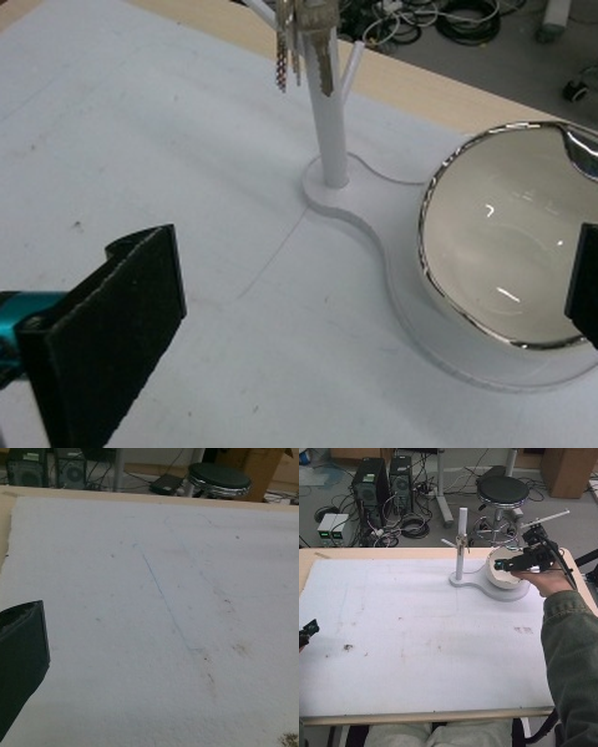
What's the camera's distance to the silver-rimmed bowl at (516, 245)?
approximately 27.6 cm
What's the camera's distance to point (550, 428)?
approximately 24.1 cm
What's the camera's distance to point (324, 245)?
approximately 32.2 cm
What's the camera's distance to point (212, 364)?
approximately 29.1 cm
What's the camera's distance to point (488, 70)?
approximately 124.7 cm
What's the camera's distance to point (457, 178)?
approximately 24.7 cm
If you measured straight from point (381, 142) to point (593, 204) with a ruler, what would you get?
approximately 17.8 cm
